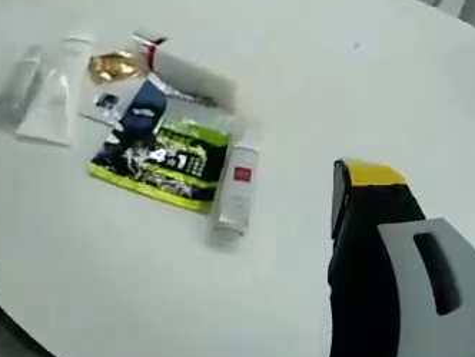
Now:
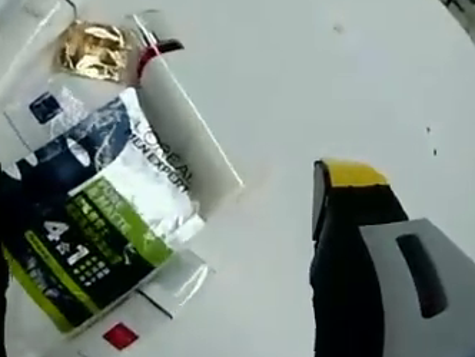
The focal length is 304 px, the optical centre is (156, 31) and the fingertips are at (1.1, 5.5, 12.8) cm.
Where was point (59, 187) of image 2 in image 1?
[145, 132]
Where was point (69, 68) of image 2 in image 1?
[105, 79]
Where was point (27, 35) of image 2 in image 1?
[74, 65]
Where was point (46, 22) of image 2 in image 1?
[81, 56]
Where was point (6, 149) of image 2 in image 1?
[97, 131]
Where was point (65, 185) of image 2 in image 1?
[147, 130]
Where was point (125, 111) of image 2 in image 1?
[154, 85]
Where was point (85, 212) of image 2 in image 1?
[169, 137]
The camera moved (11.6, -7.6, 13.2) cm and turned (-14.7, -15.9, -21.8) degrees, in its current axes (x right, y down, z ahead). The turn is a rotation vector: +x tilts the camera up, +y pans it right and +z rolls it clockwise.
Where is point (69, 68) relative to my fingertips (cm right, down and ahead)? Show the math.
Match in image 1: (105, 79)
Lens distortion: small
Corrected for the turn = (105, 79) rotated by (14.7, 15.9, 21.8) degrees = (189, -4)
Parallax in x = 189 − 69 = 120 px
Pixels from centre = 189 − 156 = 33 px
Depth = (focal length × move right − pixels from centre × move ahead) ÷ parallax = (304 × 11.6 − 33 × 13.2) ÷ 120 = (3526.4 − 435.6) ÷ 120 = 3090.8 ÷ 120 = 25.8 cm
Right of the camera ≈ -7.7 cm
Down from the camera ≈ 3.2 cm
Offset = (right, down, depth) − fingertips = (-7.7, 3.2, 25.8) − (1.1, 5.5, 12.8) = (-8.8, -2.3, 13.0) cm
If I closed now, would that point be between the fingertips? no
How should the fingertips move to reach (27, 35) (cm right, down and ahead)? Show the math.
Match in image 1: (74, 65)
Lens distortion: small
Corrected for the turn = (74, 65) rotated by (14.7, 15.9, 21.8) degrees = (166, -28)
Parallax in x = 166 − 27 = 139 px
Pixels from centre = 166 − 156 = 10 px
Depth = (focal length × move right − pixels from centre × move ahead) ÷ parallax = (304 × 11.6 − 10 × 13.2) ÷ 139 = (3526.4 − 132) ÷ 139 = 3394.4 ÷ 139 = 24.4 cm
Right of the camera ≈ -11.1 cm
Down from the camera ≈ 0.3 cm
Offset = (right, down, depth) − fingertips = (-11.1, 0.3, 24.4) − (1.1, 5.5, 12.8) = (-12.2, -5.2, 11.6) cm
If I closed now, would that point be between the fingertips? no
